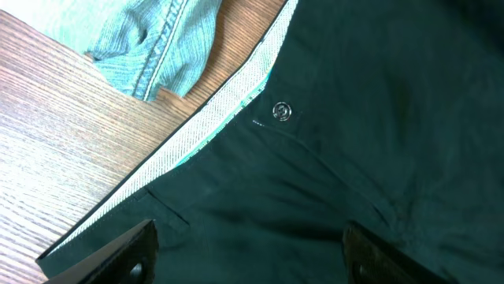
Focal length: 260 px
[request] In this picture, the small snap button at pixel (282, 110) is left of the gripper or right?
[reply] right
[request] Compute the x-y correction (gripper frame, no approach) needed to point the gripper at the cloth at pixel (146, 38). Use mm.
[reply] 65mm to the left, then 61mm up
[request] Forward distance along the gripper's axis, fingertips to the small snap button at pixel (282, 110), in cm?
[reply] approx. 13.0cm
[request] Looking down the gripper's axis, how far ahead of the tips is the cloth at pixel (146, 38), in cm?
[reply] approx. 9.9cm
